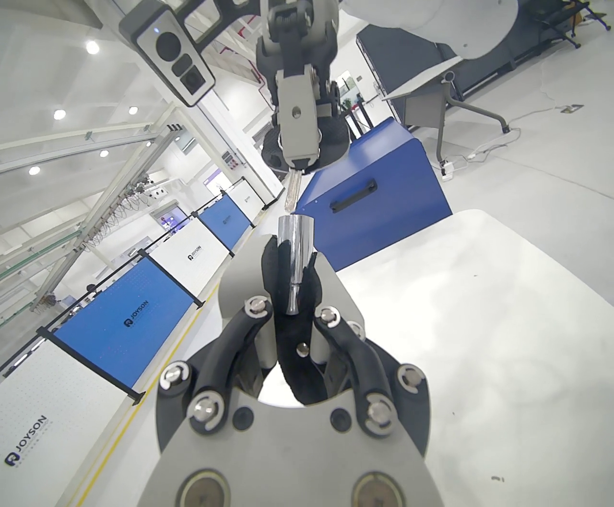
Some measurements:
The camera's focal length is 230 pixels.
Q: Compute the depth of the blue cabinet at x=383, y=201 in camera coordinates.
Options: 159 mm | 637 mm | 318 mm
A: 637 mm
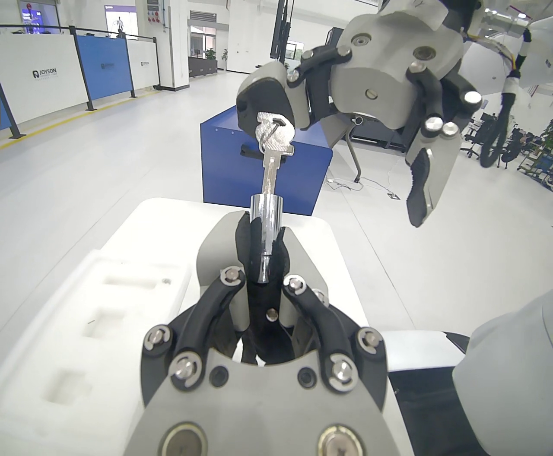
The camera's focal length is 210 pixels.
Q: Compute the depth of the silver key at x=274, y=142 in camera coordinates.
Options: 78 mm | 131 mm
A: 131 mm
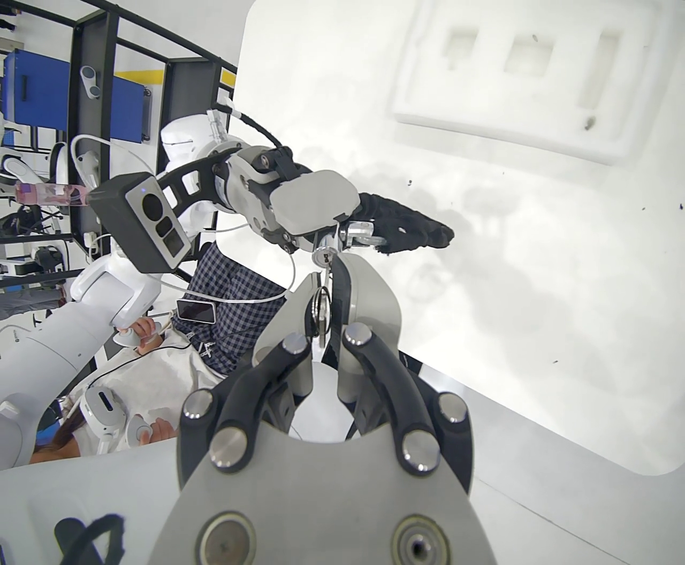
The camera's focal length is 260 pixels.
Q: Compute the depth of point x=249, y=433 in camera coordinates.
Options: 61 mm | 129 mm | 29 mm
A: 61 mm
